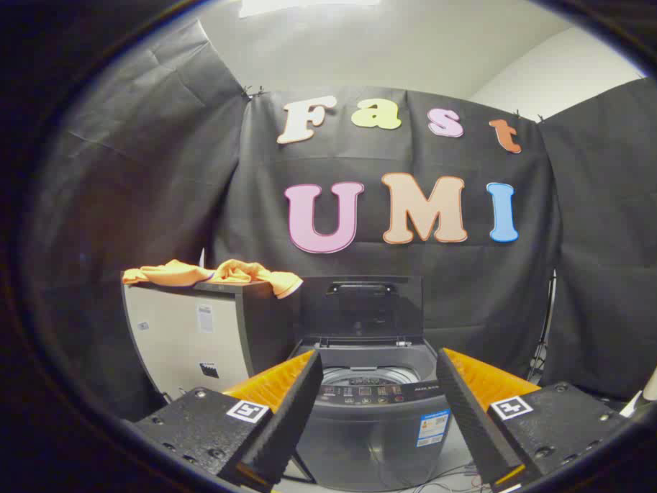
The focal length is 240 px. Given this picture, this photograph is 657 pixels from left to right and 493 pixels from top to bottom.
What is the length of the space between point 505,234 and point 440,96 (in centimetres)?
99.2

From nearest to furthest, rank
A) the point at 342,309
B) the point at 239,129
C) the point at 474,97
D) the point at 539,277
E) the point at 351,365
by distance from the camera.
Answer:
the point at 351,365
the point at 342,309
the point at 539,277
the point at 239,129
the point at 474,97

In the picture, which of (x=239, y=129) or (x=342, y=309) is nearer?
(x=342, y=309)

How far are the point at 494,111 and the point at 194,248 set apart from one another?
1.81m

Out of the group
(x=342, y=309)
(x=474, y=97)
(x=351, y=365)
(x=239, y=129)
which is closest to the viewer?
(x=351, y=365)

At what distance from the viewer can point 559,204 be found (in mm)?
827

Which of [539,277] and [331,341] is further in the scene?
[539,277]

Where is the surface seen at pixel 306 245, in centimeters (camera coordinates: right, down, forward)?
(-9.0, -0.4, 93.7)

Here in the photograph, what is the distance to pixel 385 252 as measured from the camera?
892mm

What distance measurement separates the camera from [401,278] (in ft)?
2.22

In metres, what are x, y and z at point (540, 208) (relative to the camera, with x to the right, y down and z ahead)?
(1.046, -0.248, 0.822)

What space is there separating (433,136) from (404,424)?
4.076 feet

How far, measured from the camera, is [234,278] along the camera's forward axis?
0.43 m

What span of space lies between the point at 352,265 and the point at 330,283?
23.5 centimetres

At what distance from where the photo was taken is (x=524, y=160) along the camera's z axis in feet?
2.88

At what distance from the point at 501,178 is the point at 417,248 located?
63.2cm

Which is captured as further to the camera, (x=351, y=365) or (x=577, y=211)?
(x=577, y=211)

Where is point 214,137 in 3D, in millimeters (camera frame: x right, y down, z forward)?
(-572, -577, 900)

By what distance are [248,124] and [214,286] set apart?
3.600 ft

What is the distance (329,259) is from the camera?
92.3 cm

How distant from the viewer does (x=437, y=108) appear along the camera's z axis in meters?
0.97

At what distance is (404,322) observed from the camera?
2.178 ft

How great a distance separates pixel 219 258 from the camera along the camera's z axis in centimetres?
98.5
